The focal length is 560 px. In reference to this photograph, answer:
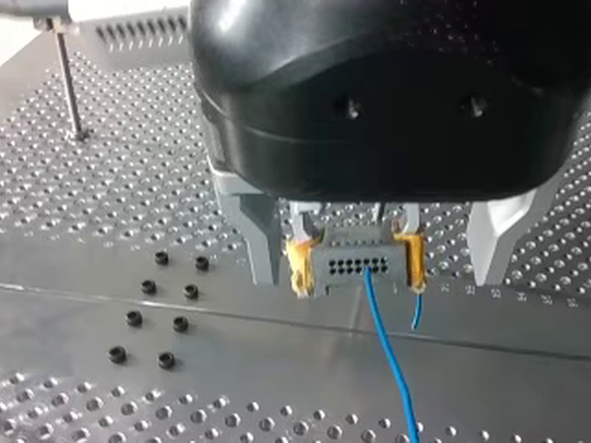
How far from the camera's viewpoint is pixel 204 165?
53.4 centimetres

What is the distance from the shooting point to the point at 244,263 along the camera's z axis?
0.434 metres

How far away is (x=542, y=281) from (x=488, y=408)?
0.464 ft

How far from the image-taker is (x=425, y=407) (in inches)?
13.53

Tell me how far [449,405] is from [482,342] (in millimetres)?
63

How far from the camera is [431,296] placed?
0.419m

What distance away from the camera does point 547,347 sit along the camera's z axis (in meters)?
0.387

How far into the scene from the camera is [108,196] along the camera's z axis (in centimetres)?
48.5

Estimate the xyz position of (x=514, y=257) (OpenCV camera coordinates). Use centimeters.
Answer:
(18.5, 3.0, 46.3)

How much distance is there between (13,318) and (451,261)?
1.052 feet

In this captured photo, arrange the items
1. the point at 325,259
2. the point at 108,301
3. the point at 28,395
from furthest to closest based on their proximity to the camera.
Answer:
the point at 108,301 > the point at 28,395 > the point at 325,259

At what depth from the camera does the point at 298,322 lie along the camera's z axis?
39.1 cm

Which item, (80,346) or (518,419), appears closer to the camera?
(518,419)

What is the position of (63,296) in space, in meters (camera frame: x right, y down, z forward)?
(-0.159, 0.052, 0.398)

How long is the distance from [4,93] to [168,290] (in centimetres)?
34.2

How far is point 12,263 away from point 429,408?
0.308 meters

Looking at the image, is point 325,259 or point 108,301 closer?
point 325,259

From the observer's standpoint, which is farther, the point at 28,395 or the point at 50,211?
the point at 50,211

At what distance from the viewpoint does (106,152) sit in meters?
0.538

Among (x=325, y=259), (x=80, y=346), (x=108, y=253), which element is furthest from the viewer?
(x=108, y=253)

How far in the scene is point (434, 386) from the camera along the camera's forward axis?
356mm

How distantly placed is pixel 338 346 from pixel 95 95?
40.7cm

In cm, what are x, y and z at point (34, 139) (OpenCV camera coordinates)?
(-24.3, -7.6, 54.5)
